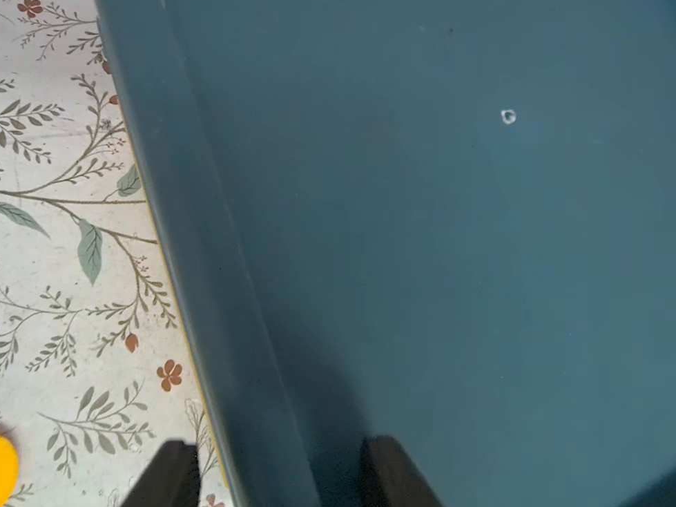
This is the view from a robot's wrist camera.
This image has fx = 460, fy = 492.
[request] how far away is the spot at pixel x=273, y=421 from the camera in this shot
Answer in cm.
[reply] 9.1 cm.
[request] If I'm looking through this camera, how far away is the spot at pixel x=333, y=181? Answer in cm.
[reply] 10.9 cm.
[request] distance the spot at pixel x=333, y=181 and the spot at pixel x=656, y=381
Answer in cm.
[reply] 9.8 cm.
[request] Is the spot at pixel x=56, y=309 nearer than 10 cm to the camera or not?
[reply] No.
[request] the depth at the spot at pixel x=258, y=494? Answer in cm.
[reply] 8.8 cm.
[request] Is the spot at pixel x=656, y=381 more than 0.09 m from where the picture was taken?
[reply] Yes.
